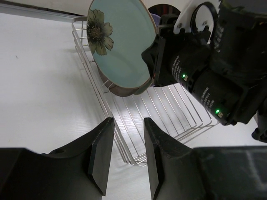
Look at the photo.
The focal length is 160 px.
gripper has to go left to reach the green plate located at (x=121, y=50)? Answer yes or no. yes
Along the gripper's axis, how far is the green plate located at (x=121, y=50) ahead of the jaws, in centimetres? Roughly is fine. 21 centimetres
